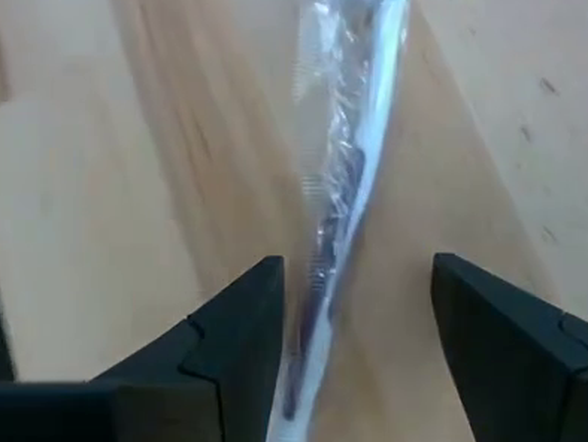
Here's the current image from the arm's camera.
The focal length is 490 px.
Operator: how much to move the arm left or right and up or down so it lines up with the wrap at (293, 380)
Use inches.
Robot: left 0.7 and down 0.7
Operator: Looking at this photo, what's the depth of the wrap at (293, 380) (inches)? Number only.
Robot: 4.2
